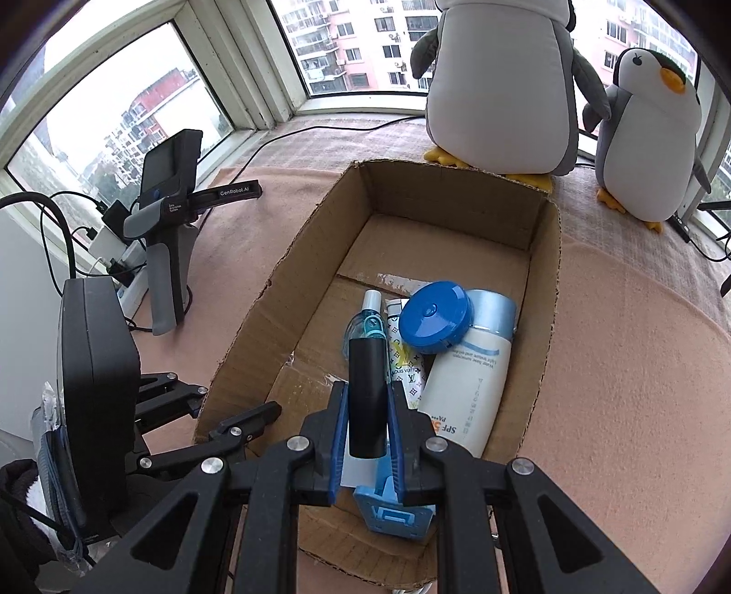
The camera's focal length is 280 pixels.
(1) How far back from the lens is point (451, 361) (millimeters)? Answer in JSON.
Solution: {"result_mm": 162}
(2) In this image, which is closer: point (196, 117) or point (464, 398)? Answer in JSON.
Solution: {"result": "point (464, 398)"}
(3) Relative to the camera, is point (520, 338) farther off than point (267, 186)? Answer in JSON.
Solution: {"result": false}
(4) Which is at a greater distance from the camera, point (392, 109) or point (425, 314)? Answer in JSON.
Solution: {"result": "point (392, 109)"}
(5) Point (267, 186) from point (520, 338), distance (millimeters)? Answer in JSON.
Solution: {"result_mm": 353}
